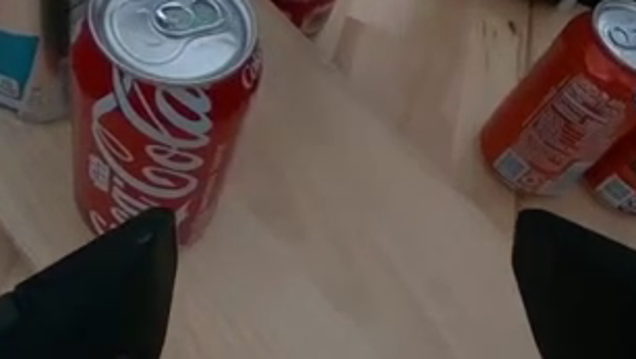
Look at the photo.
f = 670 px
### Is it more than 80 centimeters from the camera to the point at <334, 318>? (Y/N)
N.

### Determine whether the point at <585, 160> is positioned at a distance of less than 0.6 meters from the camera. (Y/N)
Y.

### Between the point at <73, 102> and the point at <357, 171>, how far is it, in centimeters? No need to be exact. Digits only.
17

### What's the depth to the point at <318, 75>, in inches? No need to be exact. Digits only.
15

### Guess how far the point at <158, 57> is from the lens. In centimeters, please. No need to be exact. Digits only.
21

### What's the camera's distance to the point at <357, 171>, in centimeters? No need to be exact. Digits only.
36

